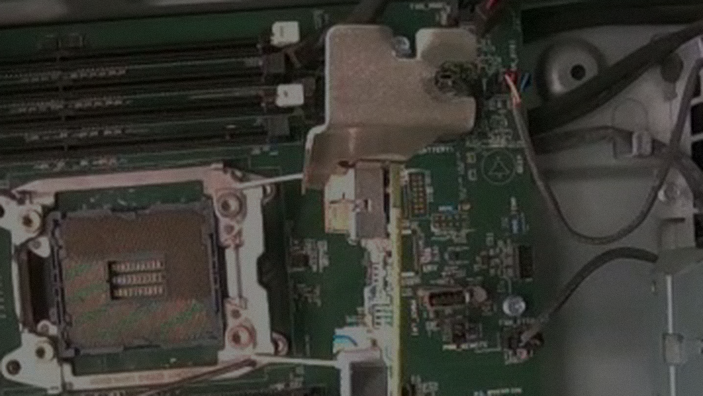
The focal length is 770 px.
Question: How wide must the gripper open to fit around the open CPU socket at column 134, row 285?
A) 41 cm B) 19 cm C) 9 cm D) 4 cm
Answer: C) 9 cm

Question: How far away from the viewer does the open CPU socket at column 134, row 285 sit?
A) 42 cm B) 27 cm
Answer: B) 27 cm

